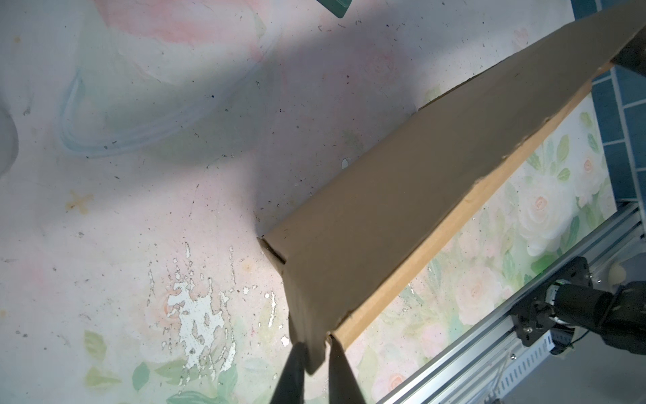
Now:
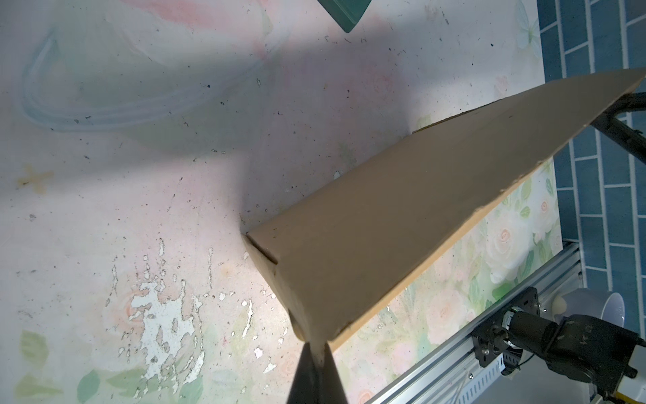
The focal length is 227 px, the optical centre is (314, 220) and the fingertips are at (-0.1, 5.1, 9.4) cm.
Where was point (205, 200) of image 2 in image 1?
[221, 203]
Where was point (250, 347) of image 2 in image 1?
[277, 336]
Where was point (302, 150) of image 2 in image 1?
[307, 143]
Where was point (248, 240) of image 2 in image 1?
[262, 242]
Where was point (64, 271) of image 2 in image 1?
[110, 278]
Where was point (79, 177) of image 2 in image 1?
[113, 196]
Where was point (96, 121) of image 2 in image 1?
[121, 144]
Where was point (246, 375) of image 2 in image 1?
[276, 363]
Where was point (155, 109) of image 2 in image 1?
[168, 126]
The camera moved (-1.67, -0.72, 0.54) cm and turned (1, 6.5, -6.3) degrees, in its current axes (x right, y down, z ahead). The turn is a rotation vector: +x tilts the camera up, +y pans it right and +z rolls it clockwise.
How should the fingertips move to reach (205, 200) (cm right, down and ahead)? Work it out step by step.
Same point in image 1: (221, 203)
Lens distortion: small
Corrected for the turn = (221, 203) rotated by (-1, -6.5, 6.3) degrees = (192, 194)
Parallax in x = 192 - 205 = -13 px
Pixels from centre = 192 - 314 = -122 px
Depth = (focal length · move right - pixels from centre · move ahead) / parallax = (227 · (-1.67) - (-122) · 0.54) / (-13) = (-379.09 - (-65.88)) / (-13) = -313.21 / (-13) = 24.1 cm
Right of the camera = (x - centre x) · depth / focal length = (205 - 314) · 24.1 / 227 = -11.6 cm
Down from the camera = (y - centre y) · depth / focal length = (200 - 220) · 24.1 / 227 = -2.1 cm
Offset = (right, down, depth) - fingertips = (-11.6, -2.1, 24.1) - (-0.1, 5.1, 9.4) = (-11.5, -7.2, 14.7) cm
Would closing now pinch that exact spot? no
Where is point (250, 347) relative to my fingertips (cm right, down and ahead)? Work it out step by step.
Same point in image 1: (277, 336)
Lens distortion: small, but non-square pixels can throw off triangulation
Estimated depth ≈ 26.7 cm
Right of the camera ≈ -7.5 cm
Down from the camera ≈ 13.9 cm
Offset = (right, down, depth) - fingertips = (-7.5, 13.9, 26.7) - (-0.1, 5.1, 9.4) = (-7.4, 8.8, 17.3) cm
Would closing now pinch that exact spot? no
